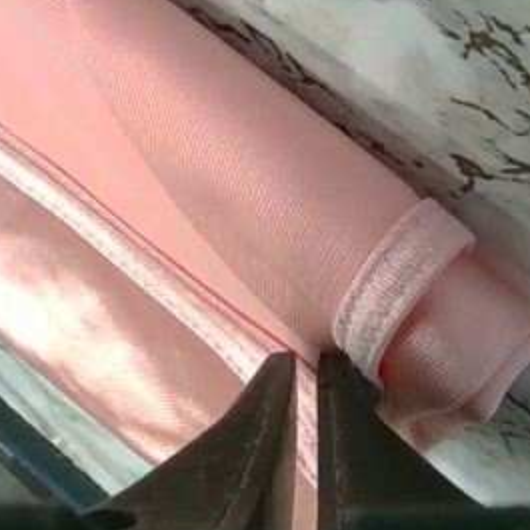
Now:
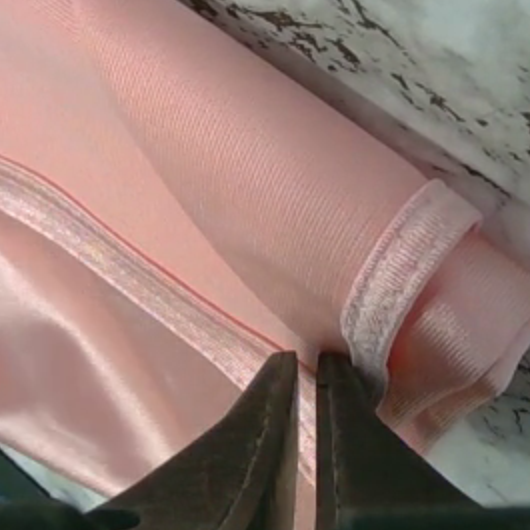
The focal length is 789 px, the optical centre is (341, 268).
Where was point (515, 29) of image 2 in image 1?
[427, 78]
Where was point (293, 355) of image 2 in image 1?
moved
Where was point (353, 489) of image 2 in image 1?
on the gripper
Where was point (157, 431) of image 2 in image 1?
hidden
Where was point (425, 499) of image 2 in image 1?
on the gripper
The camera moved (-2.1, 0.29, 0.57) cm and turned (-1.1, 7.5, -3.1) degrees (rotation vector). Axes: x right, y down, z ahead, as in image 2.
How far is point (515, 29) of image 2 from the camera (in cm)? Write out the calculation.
Same point in image 1: (427, 78)
Lens distortion: small
Corrected for the turn = (427, 78) rotated by (1.1, -7.5, 3.1) degrees = (334, 65)
Shift in x = 334 − 515 = -181 px
Pixels from centre = 334 − 341 = -7 px
Depth = (focal length × move right − pixels from centre × move ahead) / shift = (789 × (-2.1) − (-7) × 0.57) / (-181) = (-1656.9 − (-3.99)) / (-181) = -1652.91 / (-181) = 9.1 cm
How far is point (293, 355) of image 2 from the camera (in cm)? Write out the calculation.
Same point in image 1: it moved, so can't triangulate
Depth by eye ≈ 14.4 cm
